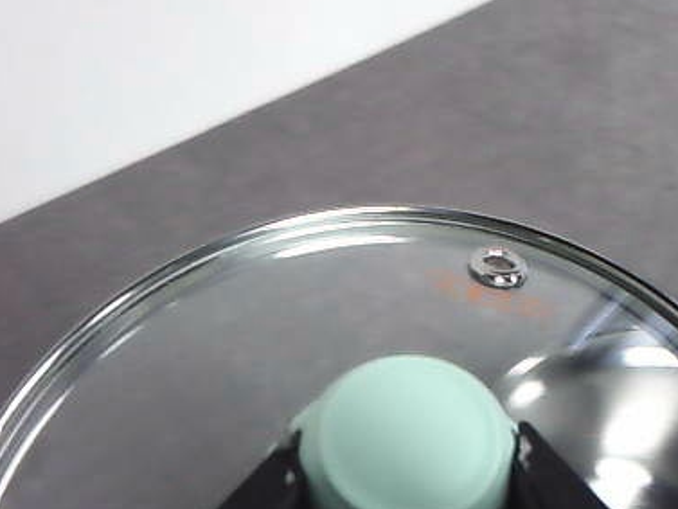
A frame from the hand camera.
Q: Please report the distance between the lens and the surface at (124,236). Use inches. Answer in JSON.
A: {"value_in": 23.5}
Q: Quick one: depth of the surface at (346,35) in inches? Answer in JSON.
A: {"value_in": 28.3}
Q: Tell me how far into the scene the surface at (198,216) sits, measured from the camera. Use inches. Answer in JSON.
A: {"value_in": 24.0}
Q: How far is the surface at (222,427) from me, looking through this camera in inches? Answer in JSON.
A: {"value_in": 6.2}
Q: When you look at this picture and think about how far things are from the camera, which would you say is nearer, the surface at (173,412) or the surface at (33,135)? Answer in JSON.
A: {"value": "surface at (173,412)"}
